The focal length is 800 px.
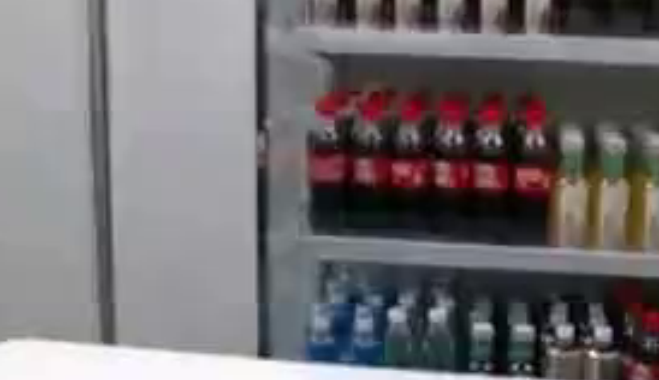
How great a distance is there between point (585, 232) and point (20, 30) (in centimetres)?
157.1

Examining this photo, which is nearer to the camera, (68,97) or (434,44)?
(434,44)

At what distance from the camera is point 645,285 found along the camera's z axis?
4.806ft

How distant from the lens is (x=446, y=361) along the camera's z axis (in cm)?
140.3

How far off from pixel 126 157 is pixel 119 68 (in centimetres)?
22.7

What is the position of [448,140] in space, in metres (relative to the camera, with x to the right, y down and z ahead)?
(0.211, -0.085, 1.370)

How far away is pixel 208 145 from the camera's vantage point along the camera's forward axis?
6.912 feet

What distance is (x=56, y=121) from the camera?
219.8cm

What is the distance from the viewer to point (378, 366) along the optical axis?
1.42 meters

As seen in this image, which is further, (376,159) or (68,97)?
(68,97)

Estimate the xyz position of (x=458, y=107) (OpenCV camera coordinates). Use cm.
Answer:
(23.6, -14.9, 142.1)

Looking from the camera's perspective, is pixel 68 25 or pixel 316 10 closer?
pixel 316 10

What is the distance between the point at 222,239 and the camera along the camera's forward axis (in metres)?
2.13

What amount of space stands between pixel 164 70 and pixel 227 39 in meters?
0.18

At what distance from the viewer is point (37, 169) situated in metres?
2.23

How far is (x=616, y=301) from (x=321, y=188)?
59.9 cm

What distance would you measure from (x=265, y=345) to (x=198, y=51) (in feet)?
3.15

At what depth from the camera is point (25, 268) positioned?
2.27 metres

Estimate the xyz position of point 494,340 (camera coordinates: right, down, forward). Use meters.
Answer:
(0.306, 0.278, 1.430)

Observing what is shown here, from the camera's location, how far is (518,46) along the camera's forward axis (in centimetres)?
130.5

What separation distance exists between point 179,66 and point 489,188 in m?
1.03
